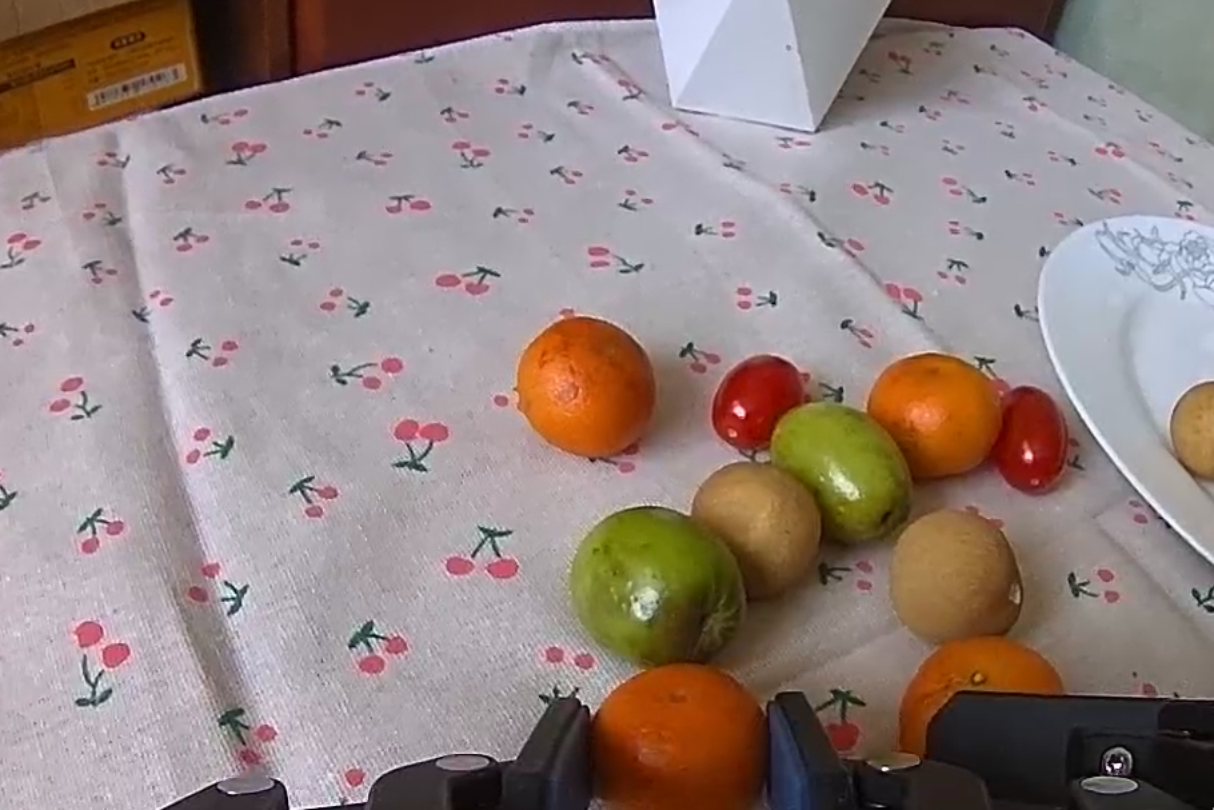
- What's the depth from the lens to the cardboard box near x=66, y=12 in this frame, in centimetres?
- roughly 36.1 cm
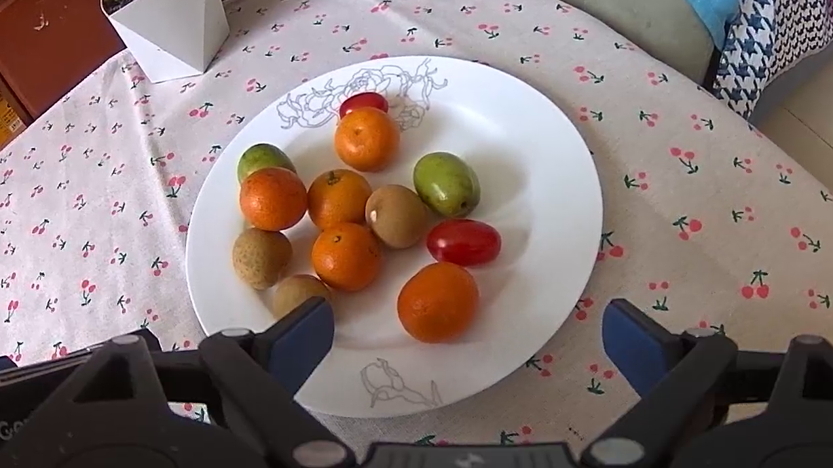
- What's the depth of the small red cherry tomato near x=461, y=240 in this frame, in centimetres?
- roughly 21.2 cm
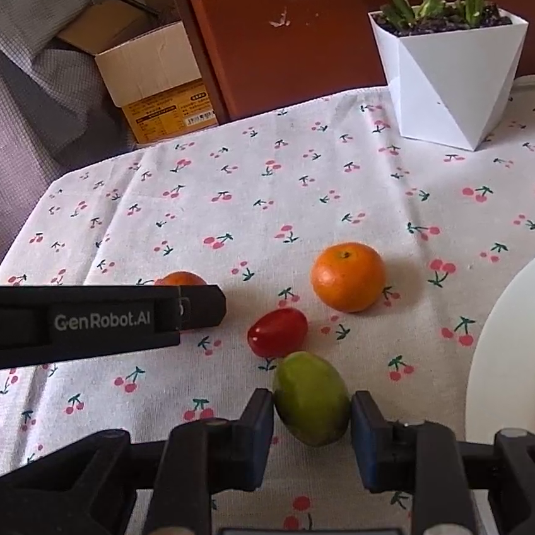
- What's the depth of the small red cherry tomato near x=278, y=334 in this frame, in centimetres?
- roughly 19.9 cm
